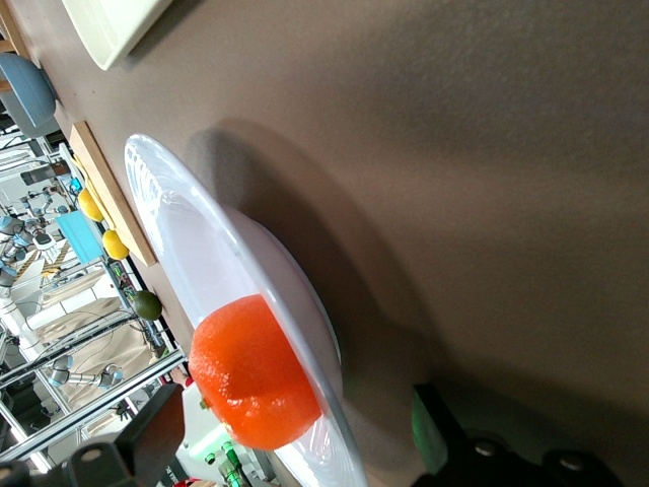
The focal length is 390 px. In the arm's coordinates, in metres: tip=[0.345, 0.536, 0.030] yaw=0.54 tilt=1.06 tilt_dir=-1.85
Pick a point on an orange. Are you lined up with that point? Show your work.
Orange: pixel (246, 370)
Spot straight below the gripper: (305, 384)
Offset right in the picture ≈ -0.019 m
Offset up in the picture ≈ 0.003 m
Picture right, in the arm's axes = (cos(yaw), sin(yaw)) = (cos(0.54), sin(0.54)) = (0.858, 0.514)
Picture up, in the arm's axes = (-sin(yaw), cos(yaw)) = (-0.514, 0.858)
Move = offset right × picture right + offset up × picture up = -0.019 × (0.858, 0.514) + 0.003 × (-0.514, 0.858) = (-0.018, -0.007) m
New position = tip + move = (0.345, 0.536) + (-0.018, -0.007) = (0.327, 0.529) m
Length of the move = √((-0.018)² + (-0.007)²) = 0.019 m
Lined up (within 0.02 m)? 0.019 < 0.02, so yes
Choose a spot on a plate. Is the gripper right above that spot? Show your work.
Plate: pixel (219, 258)
Spot straight below the gripper: (305, 384)
Offset right in the picture ≈ -0.111 m
Offset up in the picture ≈ -0.021 m (measured in the arm's xy plane; from this camera angle, the point appears above the landing spot)
Picture right, in the arm's axes = (cos(yaw), sin(yaw)) = (cos(0.54), sin(0.54)) = (0.858, 0.514)
Picture up, in the arm's axes = (-sin(yaw), cos(yaw)) = (-0.514, 0.858)
Move = offset right × picture right + offset up × picture up = -0.111 × (0.858, 0.514) + (-0.021) × (-0.514, 0.858) = (-0.084, -0.075) m
New position = tip + move = (0.345, 0.536) + (-0.084, -0.075) = (0.261, 0.461) m
Length of the move = √((-0.084)² + (-0.075)²) = 0.113 m
Lined up (within 0.02 m)? 0.113 ≥ 0.02, so no
